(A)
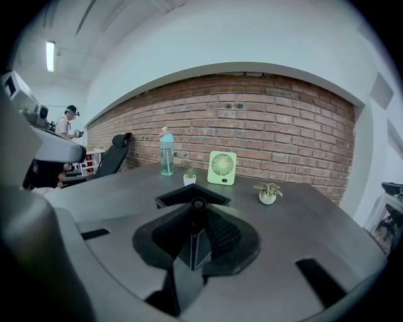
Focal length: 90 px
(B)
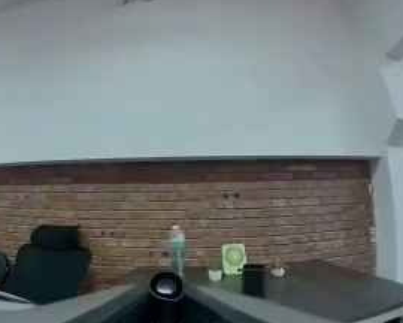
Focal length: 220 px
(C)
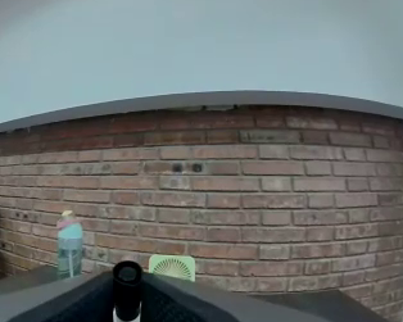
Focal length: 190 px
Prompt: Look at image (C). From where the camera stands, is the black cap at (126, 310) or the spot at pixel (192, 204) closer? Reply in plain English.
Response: The black cap at (126, 310) is the nearer one.

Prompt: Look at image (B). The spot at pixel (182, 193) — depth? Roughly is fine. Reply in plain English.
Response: Approximately 1.41m.

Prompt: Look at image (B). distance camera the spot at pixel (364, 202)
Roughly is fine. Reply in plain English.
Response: Its depth is about 1.49m.

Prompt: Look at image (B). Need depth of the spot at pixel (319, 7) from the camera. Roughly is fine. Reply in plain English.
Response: Estimated at 1.76m.

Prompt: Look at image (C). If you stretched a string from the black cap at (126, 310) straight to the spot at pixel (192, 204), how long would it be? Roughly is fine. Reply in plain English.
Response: My estimate is 0.61m.

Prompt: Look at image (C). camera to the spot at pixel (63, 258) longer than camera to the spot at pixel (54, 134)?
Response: nope

